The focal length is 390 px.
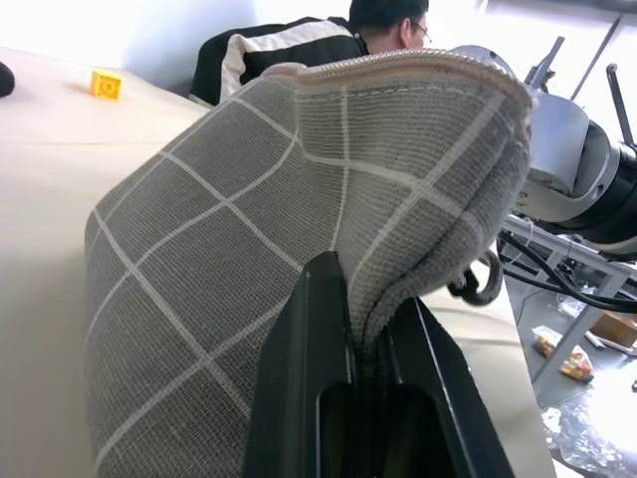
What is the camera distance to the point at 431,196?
0.066 metres

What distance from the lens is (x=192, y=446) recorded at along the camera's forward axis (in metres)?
0.086

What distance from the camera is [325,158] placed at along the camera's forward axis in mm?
109

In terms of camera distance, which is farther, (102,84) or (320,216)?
(102,84)

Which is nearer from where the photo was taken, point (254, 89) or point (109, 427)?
point (109, 427)

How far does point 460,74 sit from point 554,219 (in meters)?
0.207

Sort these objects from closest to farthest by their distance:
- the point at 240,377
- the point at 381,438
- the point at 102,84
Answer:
1. the point at 381,438
2. the point at 240,377
3. the point at 102,84

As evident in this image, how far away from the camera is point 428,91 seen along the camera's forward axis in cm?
7.4

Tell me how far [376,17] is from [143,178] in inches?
40.24

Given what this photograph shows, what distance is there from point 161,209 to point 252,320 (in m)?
0.065

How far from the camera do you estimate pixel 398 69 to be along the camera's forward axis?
0.269 ft

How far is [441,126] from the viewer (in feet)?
0.229

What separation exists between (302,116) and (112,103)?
48.8 cm

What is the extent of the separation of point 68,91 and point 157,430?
52.7cm

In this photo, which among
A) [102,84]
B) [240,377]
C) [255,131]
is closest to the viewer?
[240,377]

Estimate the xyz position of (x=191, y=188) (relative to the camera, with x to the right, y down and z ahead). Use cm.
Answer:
(-4.5, -1.9, 14.2)

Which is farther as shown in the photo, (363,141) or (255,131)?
(255,131)

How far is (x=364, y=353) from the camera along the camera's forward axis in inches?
2.53

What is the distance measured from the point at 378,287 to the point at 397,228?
0.010m

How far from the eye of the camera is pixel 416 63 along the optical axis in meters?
0.077

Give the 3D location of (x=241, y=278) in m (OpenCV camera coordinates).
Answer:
(-0.021, 0.011, 0.109)

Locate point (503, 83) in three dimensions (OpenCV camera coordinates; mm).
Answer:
(32, -27, 67)

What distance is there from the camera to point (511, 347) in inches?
12.15
